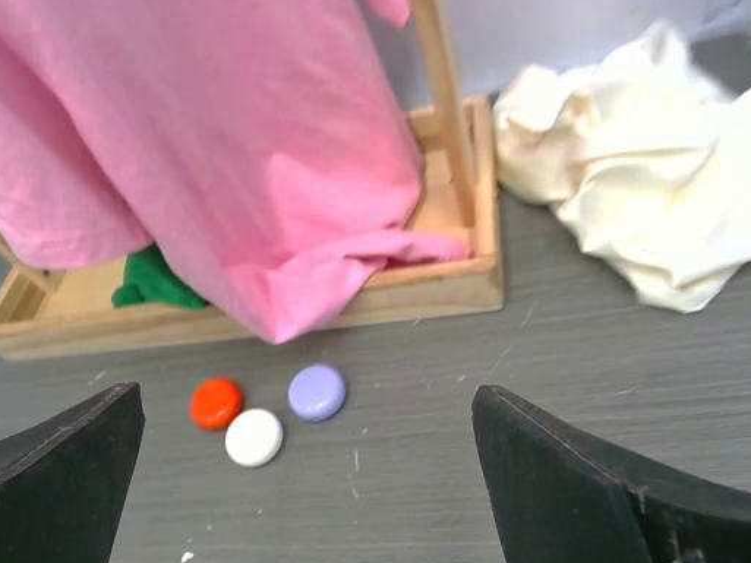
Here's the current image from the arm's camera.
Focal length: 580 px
the lilac disc near (316, 388) est. width = 48 millimeters
the orange disc near (215, 402) ↔ the lilac disc near (316, 388) distance = 94 millimeters
